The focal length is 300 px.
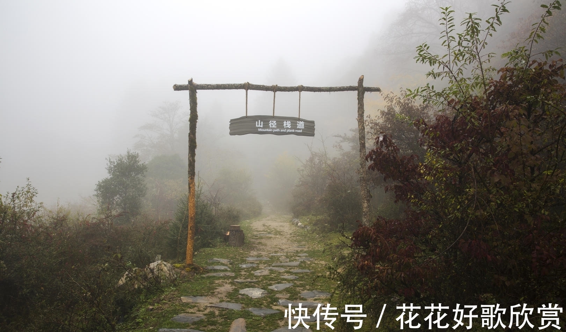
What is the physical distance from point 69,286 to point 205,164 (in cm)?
3549

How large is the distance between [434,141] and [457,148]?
27 cm

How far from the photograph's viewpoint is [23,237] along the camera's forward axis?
581 centimetres

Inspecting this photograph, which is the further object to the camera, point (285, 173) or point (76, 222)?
point (285, 173)

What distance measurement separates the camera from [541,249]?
2053 millimetres

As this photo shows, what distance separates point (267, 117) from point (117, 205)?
12.3 meters

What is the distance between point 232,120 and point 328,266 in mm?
4418

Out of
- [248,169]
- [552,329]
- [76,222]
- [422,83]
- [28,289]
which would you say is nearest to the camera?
[552,329]

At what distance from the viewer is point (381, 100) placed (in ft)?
101

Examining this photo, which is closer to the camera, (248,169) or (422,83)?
(422,83)

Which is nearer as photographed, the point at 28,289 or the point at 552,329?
the point at 552,329

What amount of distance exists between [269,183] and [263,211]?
33.7 feet

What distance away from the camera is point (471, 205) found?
266cm

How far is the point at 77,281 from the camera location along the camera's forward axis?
525 centimetres

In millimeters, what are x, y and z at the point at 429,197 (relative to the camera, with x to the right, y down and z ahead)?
(1479, 320, 2992)

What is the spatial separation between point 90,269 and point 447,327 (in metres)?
6.04

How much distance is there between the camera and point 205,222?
920cm

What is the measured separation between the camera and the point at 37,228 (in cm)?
639

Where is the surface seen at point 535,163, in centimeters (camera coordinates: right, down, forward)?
(193, -2, 226)

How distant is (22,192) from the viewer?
6395mm

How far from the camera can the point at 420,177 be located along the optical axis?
3.20 metres

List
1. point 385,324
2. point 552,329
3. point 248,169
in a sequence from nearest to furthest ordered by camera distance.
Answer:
point 552,329 < point 385,324 < point 248,169

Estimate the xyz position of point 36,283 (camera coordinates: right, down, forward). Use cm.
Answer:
(-428, 204, 513)
